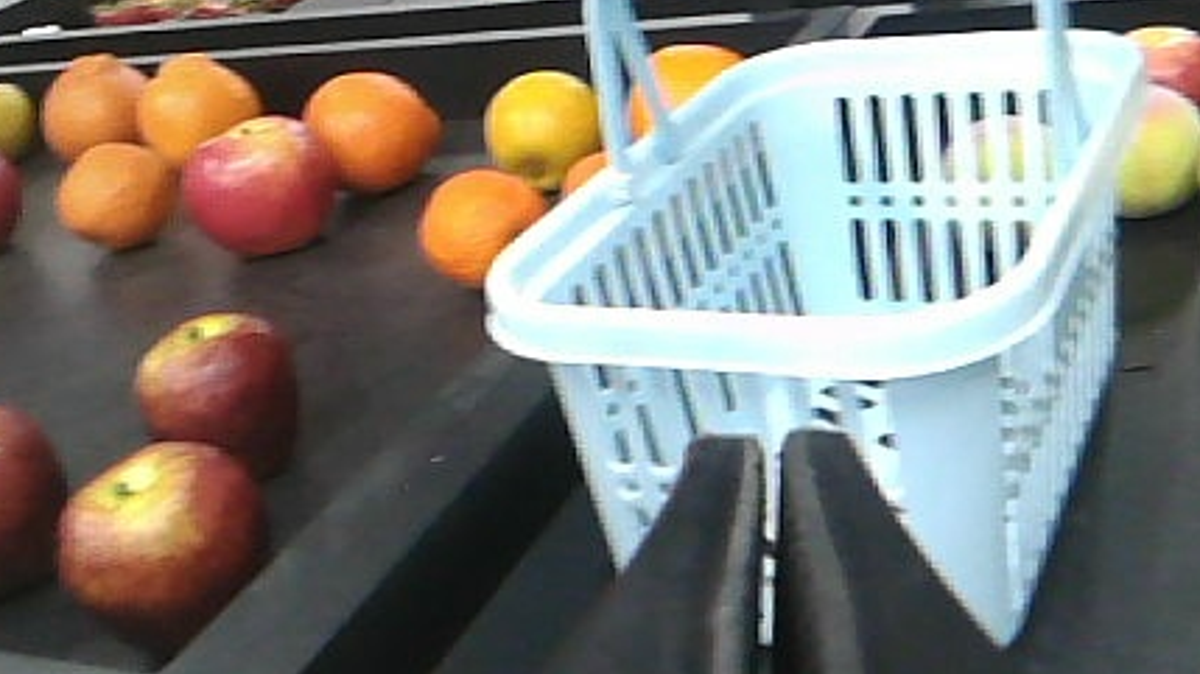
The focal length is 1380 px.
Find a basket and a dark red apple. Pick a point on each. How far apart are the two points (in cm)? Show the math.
Basket: at (857, 244), depth ≈ 71.3 cm
Dark red apple: at (166, 532), depth ≈ 54.0 cm
Offset across the image ≈ 29.8 cm
Depth offset = 71.3 - 54.0 = 17.3 cm
Total distance = √(offset across the image² + depth offset²) = √(29.8² + 17.3²) = 34.5 cm
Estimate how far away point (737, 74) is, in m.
0.661
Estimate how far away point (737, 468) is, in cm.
10.8
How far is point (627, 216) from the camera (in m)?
0.560
